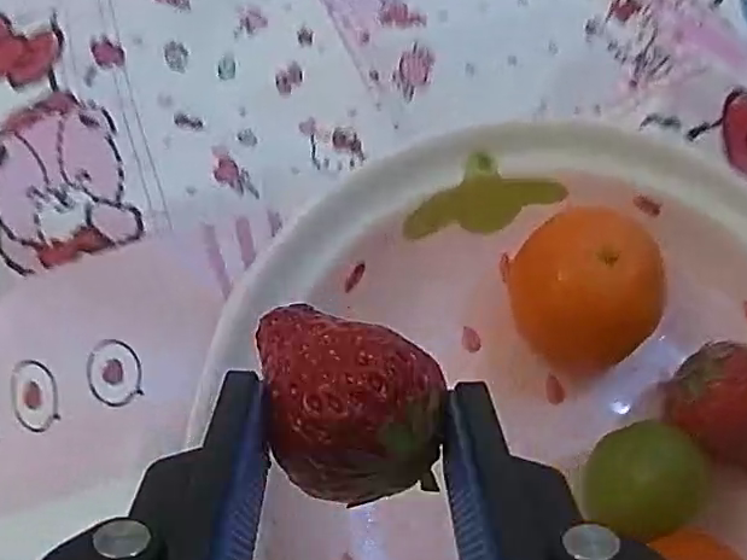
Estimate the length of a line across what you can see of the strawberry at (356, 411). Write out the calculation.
Real size ≈ 3.1 cm
Opposite edges: (345, 320), (368, 502)
Size in pixels = √((368 - 345)² + (502 - 320)²) = 183 px
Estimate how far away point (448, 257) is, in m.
0.21
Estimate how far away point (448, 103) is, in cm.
22.9
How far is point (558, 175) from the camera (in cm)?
21.8
